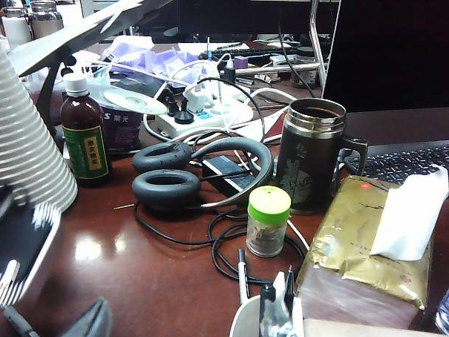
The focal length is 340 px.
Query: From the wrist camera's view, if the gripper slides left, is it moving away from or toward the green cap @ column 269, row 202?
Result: away from
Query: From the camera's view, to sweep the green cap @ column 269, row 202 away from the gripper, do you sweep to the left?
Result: no
